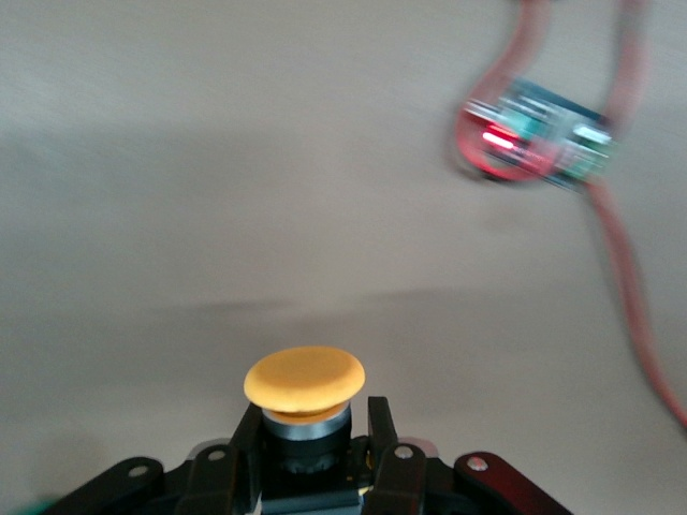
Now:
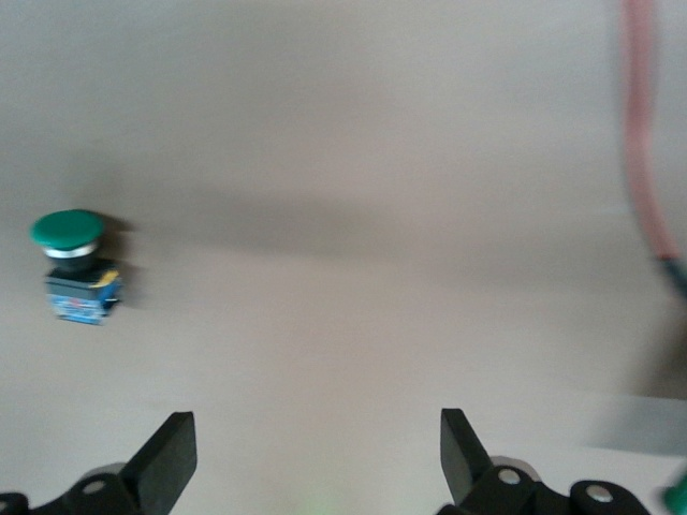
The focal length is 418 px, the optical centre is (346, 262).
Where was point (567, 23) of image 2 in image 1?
[572, 258]
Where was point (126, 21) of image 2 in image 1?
[127, 309]
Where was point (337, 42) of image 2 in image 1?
[356, 300]
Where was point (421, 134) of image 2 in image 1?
[449, 369]
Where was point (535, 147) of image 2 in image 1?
[562, 363]
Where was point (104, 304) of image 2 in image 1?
out of view
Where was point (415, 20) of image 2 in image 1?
[432, 273]
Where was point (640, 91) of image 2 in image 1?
[648, 303]
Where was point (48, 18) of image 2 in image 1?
[39, 317]
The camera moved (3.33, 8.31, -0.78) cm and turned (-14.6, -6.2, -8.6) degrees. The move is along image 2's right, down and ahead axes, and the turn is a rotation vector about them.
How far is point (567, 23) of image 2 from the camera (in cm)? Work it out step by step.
Match in image 1: (572, 258)
Lens distortion: small
Without the rotation = (572, 258) rotated by (14.6, 6.2, 8.6) degrees = (648, 187)
Parallax in y = 187 - 23 = 164 px
Pixels from centre = 187 - 262 = -75 px
Depth = (focal length · move down - pixels from centre · move ahead) / parallax = (418 · 8.31 - (-75) · (-0.78)) / 164 = (3473.58 - 58.5) / 164 = 3415.08 / 164 = 20.8 cm
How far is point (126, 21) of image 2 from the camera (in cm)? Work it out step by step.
Match in image 1: (127, 309)
Lens distortion: small
Without the rotation = (127, 309) rotated by (14.6, 6.2, 8.6) degrees = (183, 174)
Parallax in y = 174 - 21 = 153 px
Pixels from centre = 174 - 262 = -88 px
Depth = (focal length · move down - pixels from centre · move ahead) / parallax = (418 · 8.31 - (-88) · (-0.78)) / 153 = (3473.58 - 68.64) / 153 = 3404.94 / 153 = 22.3 cm
